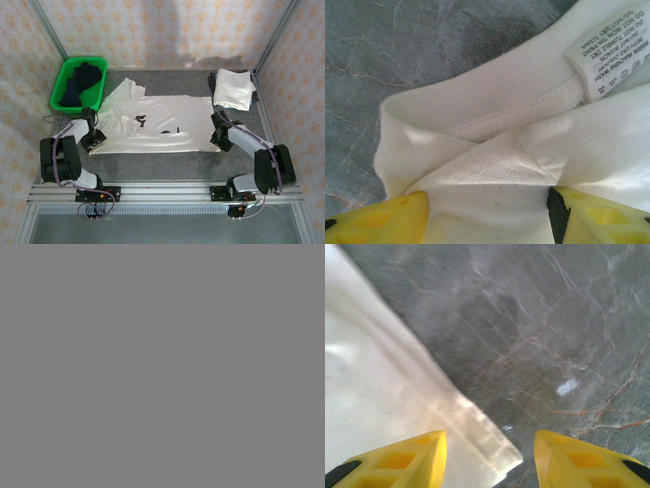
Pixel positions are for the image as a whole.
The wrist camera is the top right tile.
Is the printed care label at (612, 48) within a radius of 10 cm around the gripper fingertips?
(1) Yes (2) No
1
